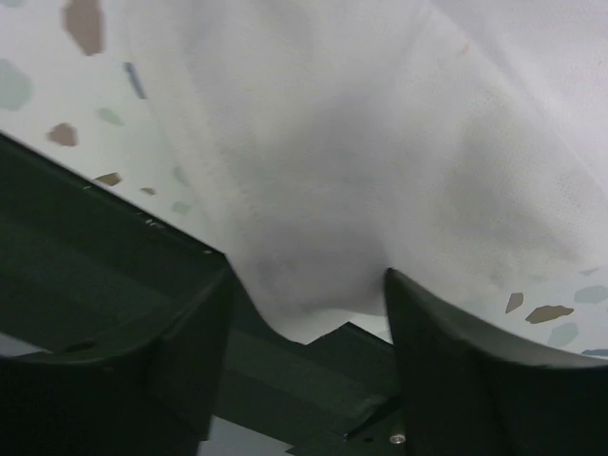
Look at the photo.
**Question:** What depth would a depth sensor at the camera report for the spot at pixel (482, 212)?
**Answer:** 14.4 cm

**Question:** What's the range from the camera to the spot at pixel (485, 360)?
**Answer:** 6.3 cm

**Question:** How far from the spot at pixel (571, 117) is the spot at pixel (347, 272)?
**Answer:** 9.8 cm

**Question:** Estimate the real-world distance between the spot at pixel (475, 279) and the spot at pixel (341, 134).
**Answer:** 9.0 cm

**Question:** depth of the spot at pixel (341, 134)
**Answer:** 12.8 cm

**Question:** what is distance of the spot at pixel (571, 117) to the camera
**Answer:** 12.1 cm

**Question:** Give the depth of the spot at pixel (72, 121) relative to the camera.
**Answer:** 12.9 cm

